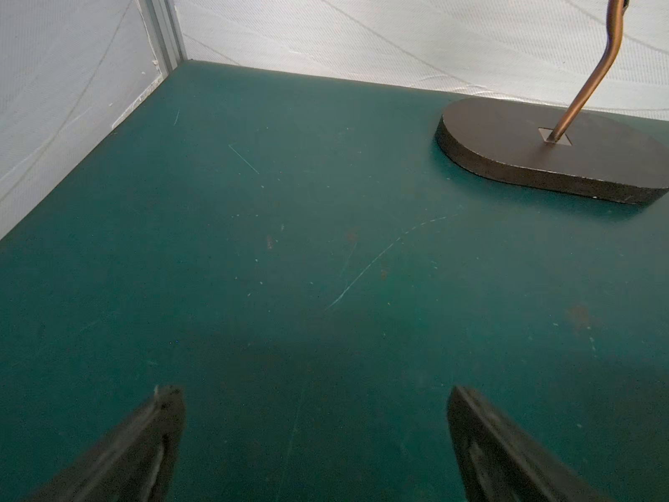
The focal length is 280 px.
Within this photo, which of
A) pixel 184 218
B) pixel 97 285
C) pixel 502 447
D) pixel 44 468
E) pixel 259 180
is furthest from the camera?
pixel 259 180

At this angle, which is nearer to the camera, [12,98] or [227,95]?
[12,98]

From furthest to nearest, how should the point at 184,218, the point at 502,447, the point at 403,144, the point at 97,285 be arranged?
the point at 403,144 → the point at 184,218 → the point at 97,285 → the point at 502,447

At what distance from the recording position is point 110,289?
0.562 feet

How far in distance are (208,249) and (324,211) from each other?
0.092 metres

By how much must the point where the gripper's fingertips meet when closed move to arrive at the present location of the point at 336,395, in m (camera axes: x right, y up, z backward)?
(0.007, -0.024, -0.057)

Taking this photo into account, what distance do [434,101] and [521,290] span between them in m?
0.244

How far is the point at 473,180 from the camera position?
0.267 meters

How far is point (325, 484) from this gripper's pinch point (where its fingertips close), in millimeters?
63

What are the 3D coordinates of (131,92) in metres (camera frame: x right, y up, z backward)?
(-0.247, 0.180, -0.321)

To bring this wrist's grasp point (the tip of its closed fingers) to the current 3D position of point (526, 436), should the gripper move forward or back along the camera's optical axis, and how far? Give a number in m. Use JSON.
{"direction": "back", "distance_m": 0.022}

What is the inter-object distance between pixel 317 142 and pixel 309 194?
0.239 feet

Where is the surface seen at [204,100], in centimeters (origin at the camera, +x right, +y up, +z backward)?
(-14.9, 16.1, -30.8)

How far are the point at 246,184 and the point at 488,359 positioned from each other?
0.692 feet

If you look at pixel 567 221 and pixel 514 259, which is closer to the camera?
pixel 514 259

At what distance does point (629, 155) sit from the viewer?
0.275m

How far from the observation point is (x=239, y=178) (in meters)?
0.240

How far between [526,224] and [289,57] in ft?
1.082

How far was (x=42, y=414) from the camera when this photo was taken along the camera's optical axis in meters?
0.132

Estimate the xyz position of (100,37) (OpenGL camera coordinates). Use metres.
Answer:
(-0.252, 0.215, -0.281)

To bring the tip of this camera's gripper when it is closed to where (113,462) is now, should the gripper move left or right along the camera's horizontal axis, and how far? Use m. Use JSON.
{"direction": "left", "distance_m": 0.046}

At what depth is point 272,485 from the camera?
129 mm

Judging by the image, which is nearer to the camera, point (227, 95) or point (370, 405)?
point (370, 405)

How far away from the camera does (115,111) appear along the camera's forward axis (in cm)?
30.2

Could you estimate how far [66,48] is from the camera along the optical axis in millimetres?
249

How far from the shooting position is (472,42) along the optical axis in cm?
33.0

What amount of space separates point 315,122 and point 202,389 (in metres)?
0.256
